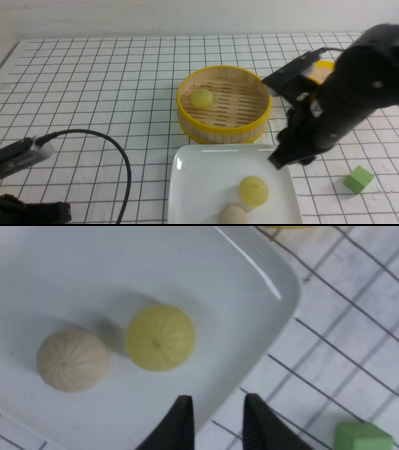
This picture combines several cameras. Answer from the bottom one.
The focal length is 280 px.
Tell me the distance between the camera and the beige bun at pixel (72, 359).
20.9 cm
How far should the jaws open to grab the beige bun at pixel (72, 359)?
5.1 cm
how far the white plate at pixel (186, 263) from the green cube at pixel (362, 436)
21.1 cm
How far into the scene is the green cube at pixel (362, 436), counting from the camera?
24.4 cm
